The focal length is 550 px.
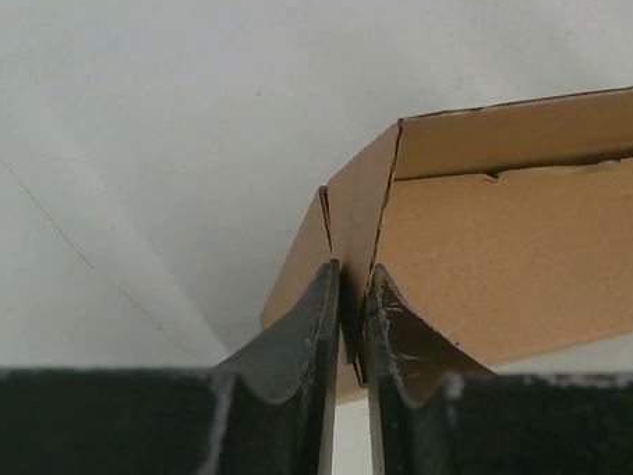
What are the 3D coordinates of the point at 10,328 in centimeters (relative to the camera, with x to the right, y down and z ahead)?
(-16.1, 4.7, 30.0)

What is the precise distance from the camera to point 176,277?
1.068ft

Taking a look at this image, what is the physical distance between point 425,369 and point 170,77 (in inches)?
13.30

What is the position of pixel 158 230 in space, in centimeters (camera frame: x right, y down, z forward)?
(-9.4, -0.5, 33.3)

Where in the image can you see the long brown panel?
(576,236)

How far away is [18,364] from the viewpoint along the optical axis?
0.295m

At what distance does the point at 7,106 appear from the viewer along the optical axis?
34.1 centimetres

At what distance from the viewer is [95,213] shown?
329 mm

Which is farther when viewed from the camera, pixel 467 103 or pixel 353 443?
pixel 467 103

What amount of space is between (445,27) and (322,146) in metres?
0.164

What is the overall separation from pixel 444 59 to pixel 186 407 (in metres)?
0.433

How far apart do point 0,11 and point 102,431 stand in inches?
16.21

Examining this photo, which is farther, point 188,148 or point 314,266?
point 188,148

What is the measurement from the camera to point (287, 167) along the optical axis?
364mm

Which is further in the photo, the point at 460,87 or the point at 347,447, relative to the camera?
the point at 460,87

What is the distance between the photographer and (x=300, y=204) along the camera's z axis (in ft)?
1.170

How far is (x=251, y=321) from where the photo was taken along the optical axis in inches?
12.80

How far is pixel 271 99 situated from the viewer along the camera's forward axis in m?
0.379
